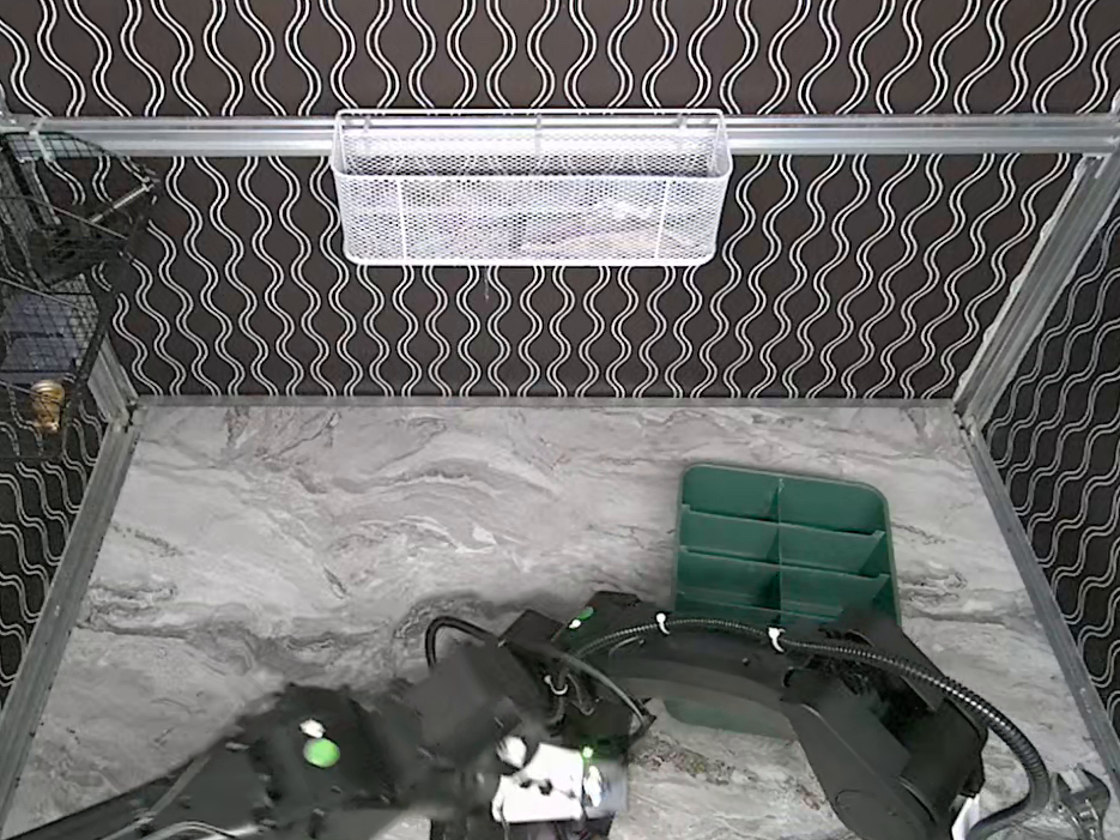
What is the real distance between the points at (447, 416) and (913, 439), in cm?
62.6
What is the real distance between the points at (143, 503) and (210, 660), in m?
0.271
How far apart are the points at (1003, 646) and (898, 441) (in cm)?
31.3
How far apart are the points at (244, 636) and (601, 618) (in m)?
0.466
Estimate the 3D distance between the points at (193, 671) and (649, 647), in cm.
56.0
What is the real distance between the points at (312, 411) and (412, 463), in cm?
16.9
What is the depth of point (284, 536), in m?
1.090
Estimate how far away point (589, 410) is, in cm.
122.7
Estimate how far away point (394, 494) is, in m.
1.131
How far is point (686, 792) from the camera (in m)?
0.897
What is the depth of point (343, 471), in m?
1.159
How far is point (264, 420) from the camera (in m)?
1.216
